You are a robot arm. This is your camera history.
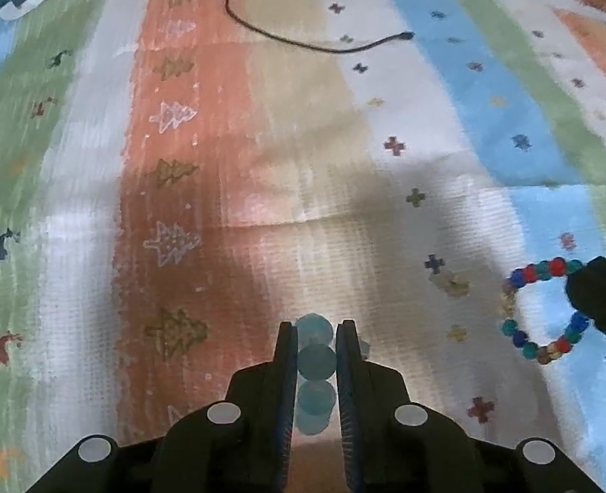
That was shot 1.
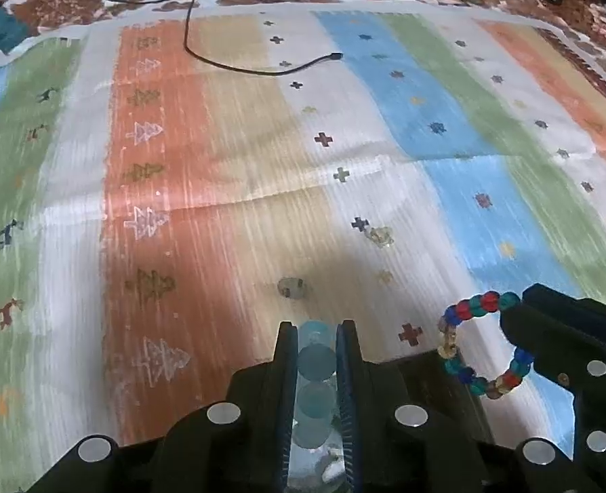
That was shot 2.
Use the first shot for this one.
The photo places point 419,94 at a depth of 38.5 cm.
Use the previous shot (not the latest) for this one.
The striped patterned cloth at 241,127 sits 34.5 cm from the camera.
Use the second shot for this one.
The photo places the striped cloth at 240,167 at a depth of 40.1 cm.
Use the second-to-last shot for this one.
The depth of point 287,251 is 29.6 cm.
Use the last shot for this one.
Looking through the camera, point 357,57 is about 54.2 cm away.
